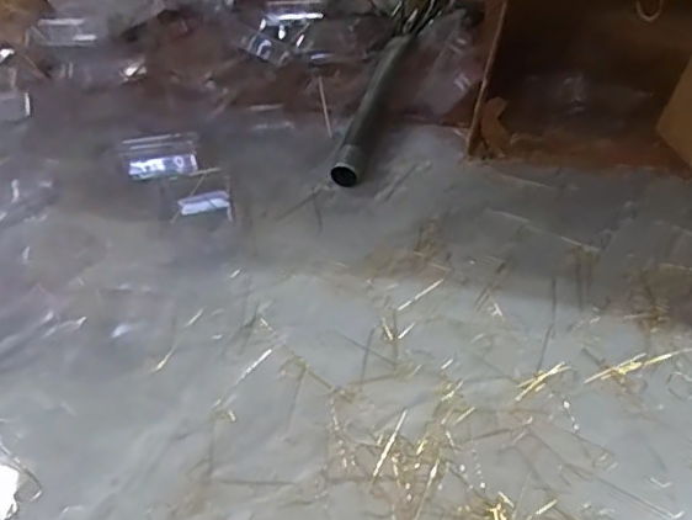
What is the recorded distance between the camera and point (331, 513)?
363mm

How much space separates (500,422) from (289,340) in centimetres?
14.3

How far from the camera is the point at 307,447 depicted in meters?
0.394

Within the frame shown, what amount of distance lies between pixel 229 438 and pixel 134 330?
110 millimetres

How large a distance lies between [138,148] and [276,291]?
0.205 metres

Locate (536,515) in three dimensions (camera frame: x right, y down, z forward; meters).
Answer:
(0.099, 0.133, 0.359)

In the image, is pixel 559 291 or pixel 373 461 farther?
pixel 559 291

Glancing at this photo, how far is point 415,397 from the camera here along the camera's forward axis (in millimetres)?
417

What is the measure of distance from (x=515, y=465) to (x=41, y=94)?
488mm

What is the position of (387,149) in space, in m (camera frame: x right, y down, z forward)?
(0.036, -0.097, 0.612)

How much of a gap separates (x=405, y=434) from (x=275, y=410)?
79mm

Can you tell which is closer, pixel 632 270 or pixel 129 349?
pixel 129 349

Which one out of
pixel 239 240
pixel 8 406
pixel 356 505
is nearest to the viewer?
pixel 356 505

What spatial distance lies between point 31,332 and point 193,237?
0.442 feet

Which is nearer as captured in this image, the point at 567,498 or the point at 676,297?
the point at 567,498

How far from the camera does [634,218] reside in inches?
21.40

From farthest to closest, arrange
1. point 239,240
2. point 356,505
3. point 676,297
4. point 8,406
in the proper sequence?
point 239,240, point 676,297, point 8,406, point 356,505

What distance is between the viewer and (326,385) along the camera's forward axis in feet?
1.396

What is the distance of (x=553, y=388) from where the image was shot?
42.0cm

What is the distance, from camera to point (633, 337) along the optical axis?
17.69 inches

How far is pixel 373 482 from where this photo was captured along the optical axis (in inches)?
14.78

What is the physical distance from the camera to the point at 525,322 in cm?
46.2

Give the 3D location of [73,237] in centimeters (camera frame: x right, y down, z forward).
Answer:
(-20.0, -1.7, 50.9)
